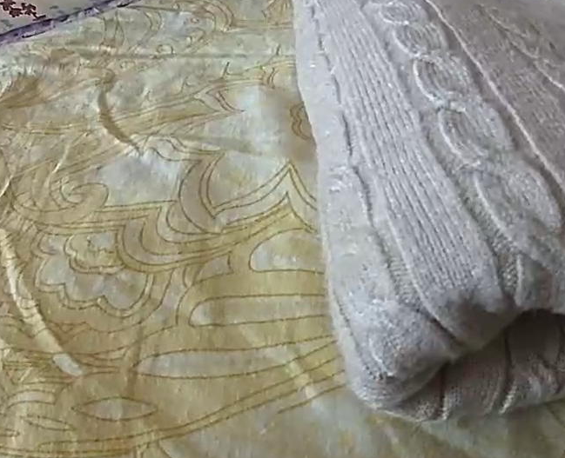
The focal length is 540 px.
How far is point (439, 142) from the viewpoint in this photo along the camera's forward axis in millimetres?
96

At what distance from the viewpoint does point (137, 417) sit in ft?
0.384

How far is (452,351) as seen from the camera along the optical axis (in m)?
0.085

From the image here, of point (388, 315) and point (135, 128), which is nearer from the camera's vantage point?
point (388, 315)

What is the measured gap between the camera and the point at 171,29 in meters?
0.258

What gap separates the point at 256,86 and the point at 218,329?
0.367 feet

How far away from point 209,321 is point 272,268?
0.075ft

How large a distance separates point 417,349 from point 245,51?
0.183 meters

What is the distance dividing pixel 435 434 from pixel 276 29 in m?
0.202

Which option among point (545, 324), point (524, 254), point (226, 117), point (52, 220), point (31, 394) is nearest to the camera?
point (524, 254)

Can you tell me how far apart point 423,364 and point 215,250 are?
0.081m

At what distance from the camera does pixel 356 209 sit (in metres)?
0.101

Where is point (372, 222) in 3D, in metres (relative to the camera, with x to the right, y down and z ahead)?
(0.016, -0.001, 0.096)

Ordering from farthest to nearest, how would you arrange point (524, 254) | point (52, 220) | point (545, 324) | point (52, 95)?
1. point (52, 95)
2. point (52, 220)
3. point (545, 324)
4. point (524, 254)

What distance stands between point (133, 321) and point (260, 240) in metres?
0.042

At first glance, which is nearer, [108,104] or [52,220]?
[52,220]

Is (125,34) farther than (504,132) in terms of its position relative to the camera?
Yes

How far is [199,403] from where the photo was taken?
11.8 cm

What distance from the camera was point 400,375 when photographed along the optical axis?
0.088 meters

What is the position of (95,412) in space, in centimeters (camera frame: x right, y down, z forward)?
(-4.6, 4.3, 11.9)

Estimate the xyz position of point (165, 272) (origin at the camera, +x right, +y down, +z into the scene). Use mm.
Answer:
(-33, 11, 147)

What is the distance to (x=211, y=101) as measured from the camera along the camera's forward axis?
0.206 m

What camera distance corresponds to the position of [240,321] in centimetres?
13.4
